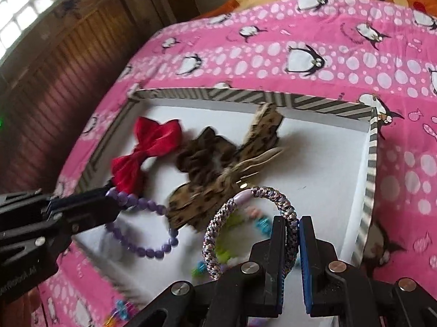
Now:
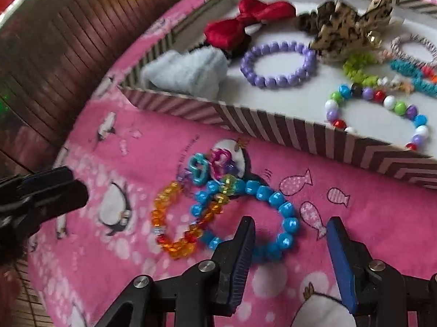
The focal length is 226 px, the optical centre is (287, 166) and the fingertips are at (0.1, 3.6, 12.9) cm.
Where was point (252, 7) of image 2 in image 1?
[146, 133]
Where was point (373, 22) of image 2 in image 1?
[245, 162]
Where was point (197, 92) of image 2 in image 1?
[104, 257]
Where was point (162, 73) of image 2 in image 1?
[83, 239]
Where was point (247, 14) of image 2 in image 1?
[141, 148]
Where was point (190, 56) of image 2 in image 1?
[93, 230]
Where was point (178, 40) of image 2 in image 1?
[98, 168]
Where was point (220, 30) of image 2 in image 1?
[120, 171]
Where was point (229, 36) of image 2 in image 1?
[127, 180]
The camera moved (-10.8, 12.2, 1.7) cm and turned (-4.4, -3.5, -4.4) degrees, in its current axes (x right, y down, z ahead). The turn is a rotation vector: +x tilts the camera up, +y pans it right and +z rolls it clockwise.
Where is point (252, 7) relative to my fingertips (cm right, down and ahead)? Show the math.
Match in image 1: (146, 133)
Lens distortion: too large to triangulate
Estimated depth ≈ 21.3 cm
Right of the camera ≈ -4.0 cm
Down from the camera ≈ -18.7 cm
From the fingertips = (right, down, depth) − fingertips = (-4.0, -18.7, 21.3) − (0.1, 3.6, 12.9) = (-4.1, -22.3, 8.4) cm
Between the fingers? no
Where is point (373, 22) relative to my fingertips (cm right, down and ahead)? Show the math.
Match in image 1: (245, 162)
Lens distortion: too large to triangulate
Estimated depth ≈ 17.8 cm
Right of the camera ≈ 8.6 cm
Down from the camera ≈ -14.3 cm
From the fingertips = (right, down, depth) − fingertips = (8.6, -14.3, 17.8) − (0.1, 3.6, 12.9) = (8.5, -17.9, 4.9) cm
Between the fingers? no
